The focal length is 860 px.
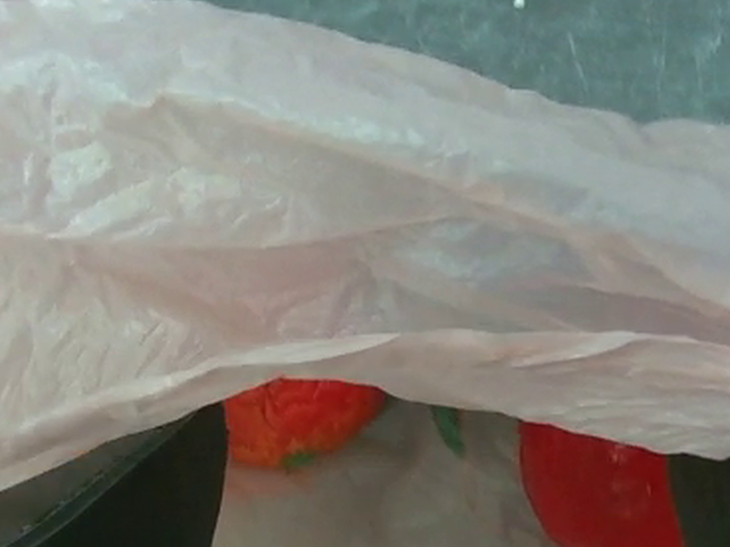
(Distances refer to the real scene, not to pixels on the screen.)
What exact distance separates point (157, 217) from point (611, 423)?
7.7cm

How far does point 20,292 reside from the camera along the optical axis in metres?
0.15

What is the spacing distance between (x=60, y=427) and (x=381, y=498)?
14.3 centimetres

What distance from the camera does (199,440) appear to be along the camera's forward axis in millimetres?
135

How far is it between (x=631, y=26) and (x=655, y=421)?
0.777ft

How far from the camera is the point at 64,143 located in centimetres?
14.7

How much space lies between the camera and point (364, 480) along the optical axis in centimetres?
26.7

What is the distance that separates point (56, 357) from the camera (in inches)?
5.72

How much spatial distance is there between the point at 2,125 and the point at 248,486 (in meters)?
0.16

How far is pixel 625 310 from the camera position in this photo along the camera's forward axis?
129 mm

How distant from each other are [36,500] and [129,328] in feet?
0.16

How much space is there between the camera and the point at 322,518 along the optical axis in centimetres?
26.7

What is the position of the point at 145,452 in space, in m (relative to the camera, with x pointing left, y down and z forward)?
(0.028, 0.024, 0.114)

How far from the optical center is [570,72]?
12.43 inches

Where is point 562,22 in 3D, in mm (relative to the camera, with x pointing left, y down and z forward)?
(-76, -96, 327)

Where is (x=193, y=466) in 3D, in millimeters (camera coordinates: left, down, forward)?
(26, 29, 132)

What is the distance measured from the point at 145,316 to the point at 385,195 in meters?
0.04

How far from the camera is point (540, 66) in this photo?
0.32 m
